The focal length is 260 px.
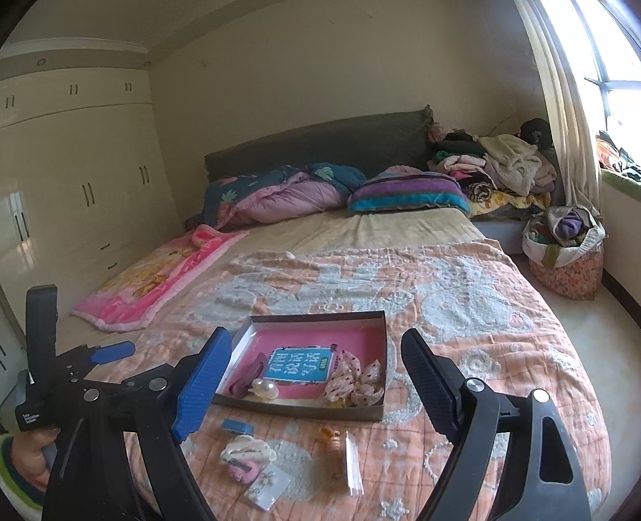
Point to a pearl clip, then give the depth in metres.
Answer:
(265, 388), 0.365 metres

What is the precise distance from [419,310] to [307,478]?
15.83 inches

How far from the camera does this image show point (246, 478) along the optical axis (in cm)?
23.1

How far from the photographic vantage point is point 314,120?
2139mm

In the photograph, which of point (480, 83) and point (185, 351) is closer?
point (185, 351)

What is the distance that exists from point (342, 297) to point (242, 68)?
2630mm

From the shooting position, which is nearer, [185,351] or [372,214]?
[185,351]

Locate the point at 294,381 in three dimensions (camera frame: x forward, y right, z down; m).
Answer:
(0.410, -0.045, 0.209)

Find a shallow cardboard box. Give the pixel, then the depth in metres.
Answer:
(377,351), 0.440 metres

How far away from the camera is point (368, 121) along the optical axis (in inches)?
77.03

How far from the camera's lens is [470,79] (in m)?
1.557

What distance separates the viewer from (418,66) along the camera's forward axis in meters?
1.673

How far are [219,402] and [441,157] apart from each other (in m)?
1.834

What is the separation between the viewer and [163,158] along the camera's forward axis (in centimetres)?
255.0

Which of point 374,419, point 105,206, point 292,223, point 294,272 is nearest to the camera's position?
point 374,419

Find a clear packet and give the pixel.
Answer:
(354, 466)

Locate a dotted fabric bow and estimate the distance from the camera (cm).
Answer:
(356, 378), 35.3 cm

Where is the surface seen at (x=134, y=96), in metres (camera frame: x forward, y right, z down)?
(1.949, -2.180, -1.951)

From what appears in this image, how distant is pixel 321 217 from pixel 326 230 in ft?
0.894

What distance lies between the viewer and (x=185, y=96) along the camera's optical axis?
2197 millimetres

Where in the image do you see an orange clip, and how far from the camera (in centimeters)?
(332, 437), 29.0 centimeters

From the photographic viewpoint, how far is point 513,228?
130.2 centimetres

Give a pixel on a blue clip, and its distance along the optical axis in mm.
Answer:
(237, 426), 303 mm
